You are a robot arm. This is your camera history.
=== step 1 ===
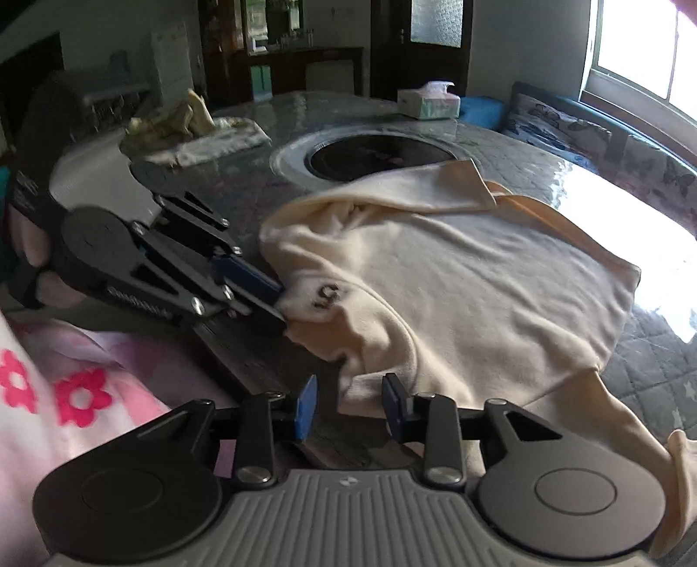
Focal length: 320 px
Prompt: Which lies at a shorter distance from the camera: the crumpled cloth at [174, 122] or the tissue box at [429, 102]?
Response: The crumpled cloth

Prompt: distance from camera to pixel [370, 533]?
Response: 4.1 centimetres

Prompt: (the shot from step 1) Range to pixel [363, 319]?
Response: 19.7 centimetres

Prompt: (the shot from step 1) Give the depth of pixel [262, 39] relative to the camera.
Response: 324.4 centimetres

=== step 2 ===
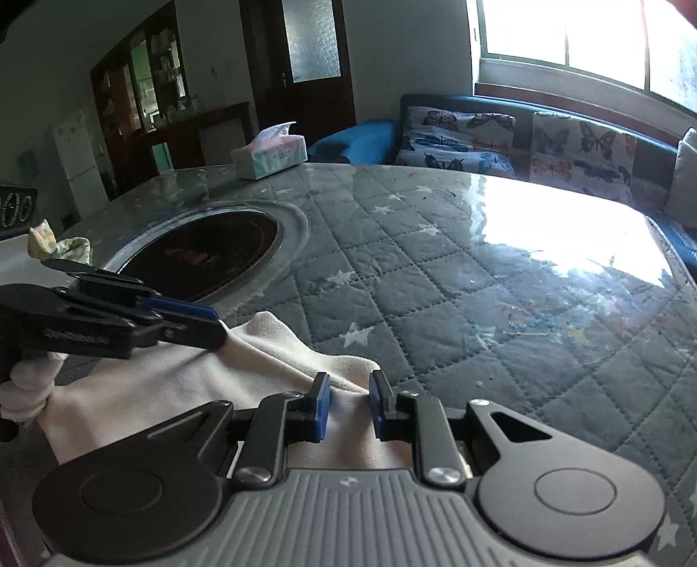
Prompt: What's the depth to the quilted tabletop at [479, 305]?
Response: 23.8 centimetres

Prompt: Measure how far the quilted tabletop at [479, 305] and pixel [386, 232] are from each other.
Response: 14.4 centimetres

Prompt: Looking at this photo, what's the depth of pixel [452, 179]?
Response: 46.3 centimetres

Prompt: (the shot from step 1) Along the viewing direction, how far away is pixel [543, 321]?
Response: 22.2 centimetres

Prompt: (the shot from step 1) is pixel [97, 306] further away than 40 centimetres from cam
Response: No

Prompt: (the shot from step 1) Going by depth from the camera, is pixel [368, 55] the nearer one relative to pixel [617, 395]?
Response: No

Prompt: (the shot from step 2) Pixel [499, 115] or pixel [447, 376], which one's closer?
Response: Pixel [447, 376]

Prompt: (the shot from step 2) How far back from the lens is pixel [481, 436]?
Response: 7.2 centimetres

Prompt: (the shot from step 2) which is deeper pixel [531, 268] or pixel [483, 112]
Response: Pixel [483, 112]

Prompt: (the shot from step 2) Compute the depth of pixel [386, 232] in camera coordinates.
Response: 34.3 centimetres

